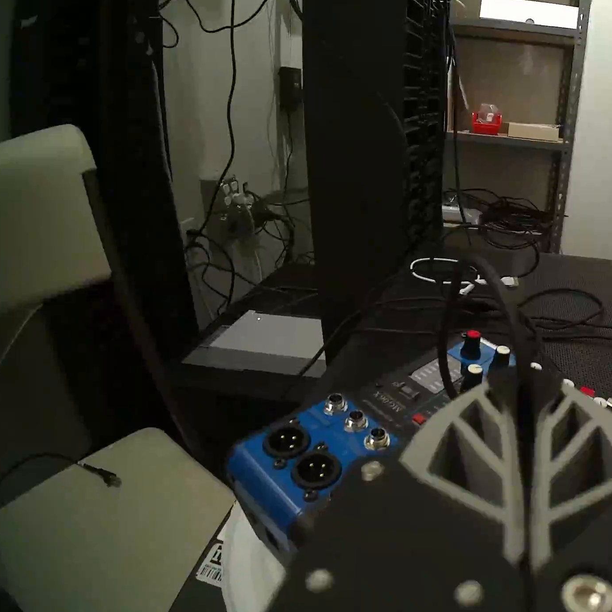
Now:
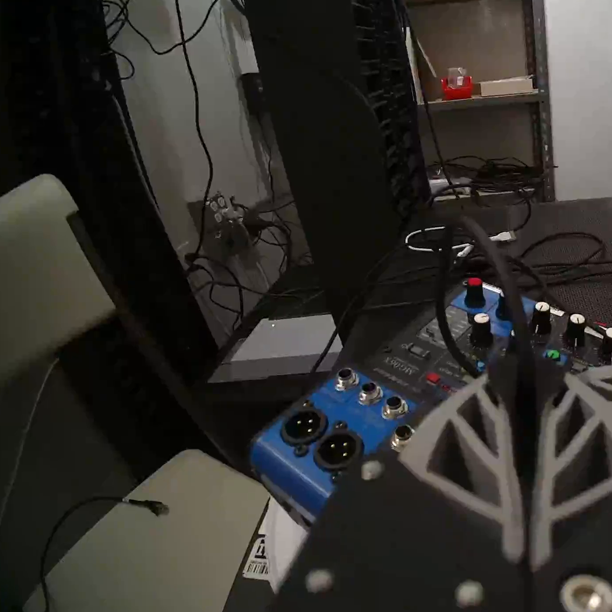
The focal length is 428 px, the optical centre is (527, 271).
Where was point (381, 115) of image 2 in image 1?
[411, 140]
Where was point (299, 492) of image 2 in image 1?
[272, 506]
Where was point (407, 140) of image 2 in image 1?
[431, 167]
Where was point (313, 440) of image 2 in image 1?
[293, 455]
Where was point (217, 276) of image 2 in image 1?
[213, 258]
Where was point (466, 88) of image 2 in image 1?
[494, 126]
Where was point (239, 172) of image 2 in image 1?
[258, 160]
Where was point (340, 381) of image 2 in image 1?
[330, 405]
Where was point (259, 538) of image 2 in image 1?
[217, 543]
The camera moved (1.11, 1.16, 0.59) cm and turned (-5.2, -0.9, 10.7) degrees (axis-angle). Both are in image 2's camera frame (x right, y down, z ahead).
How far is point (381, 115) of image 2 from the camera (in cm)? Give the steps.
Same point in image 1: (411, 140)
Lens distortion: small
Without the rotation = (411, 140) rotated by (5.2, 0.9, -10.7) degrees = (388, 121)
Shift in x = 388 − 381 = 7 px, too small to triangulate
Depth ≈ 63.2 cm
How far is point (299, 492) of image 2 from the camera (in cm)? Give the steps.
Same point in image 1: (272, 506)
Lens distortion: too large to triangulate
Depth ≈ 17.3 cm
